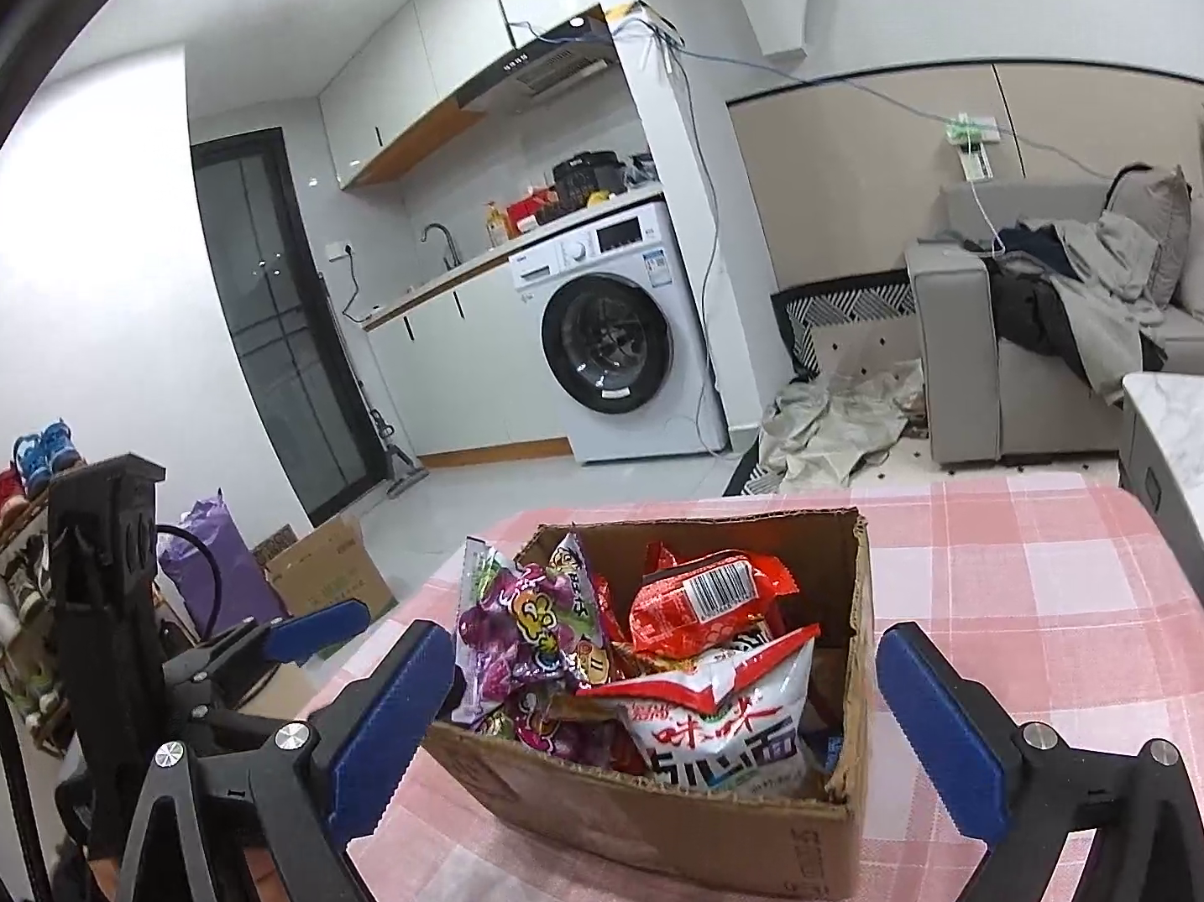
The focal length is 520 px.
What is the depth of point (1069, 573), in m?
0.300
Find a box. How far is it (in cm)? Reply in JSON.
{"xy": [327, 568], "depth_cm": 141.7}
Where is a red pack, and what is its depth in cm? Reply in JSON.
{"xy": [694, 606], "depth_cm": 22.2}
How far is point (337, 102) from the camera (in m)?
1.967
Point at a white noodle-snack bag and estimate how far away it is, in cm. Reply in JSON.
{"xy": [723, 723], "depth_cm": 15.5}
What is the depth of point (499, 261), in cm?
198.9
